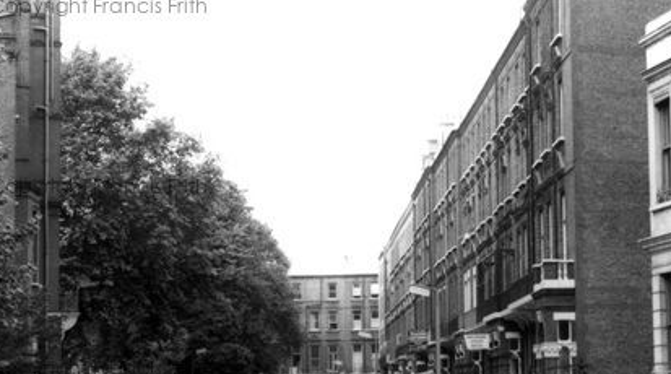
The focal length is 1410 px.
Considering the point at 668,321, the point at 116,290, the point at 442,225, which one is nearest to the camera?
the point at 668,321

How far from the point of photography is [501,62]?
5419 cm

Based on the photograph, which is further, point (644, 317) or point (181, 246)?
point (181, 246)

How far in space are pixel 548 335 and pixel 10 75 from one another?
20477 millimetres

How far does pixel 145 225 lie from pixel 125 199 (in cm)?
136

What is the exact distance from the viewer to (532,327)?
46.1 meters

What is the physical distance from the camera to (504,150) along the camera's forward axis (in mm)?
53098

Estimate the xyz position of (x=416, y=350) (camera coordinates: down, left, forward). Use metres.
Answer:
(9.22, -4.59, 79.63)

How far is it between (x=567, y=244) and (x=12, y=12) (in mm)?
21429

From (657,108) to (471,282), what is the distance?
32833 mm

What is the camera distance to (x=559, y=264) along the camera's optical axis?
39141 mm

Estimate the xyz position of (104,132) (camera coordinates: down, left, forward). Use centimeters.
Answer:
(-219, 921, 5782)

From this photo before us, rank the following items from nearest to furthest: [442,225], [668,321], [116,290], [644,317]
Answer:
[668,321] → [644,317] → [116,290] → [442,225]

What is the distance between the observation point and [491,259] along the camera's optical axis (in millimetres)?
56568

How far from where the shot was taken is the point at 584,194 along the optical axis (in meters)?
38.4

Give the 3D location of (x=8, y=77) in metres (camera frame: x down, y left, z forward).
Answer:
(-3.66, 10.83, 48.31)

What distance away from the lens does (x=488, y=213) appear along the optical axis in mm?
58349

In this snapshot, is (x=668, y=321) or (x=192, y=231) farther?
(x=192, y=231)

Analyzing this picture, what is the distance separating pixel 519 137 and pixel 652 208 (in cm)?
1752

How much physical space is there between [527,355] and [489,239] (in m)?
10.1

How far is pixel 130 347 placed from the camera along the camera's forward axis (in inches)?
2356

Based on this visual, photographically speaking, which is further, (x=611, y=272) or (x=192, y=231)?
(x=192, y=231)

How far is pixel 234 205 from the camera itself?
76381 millimetres
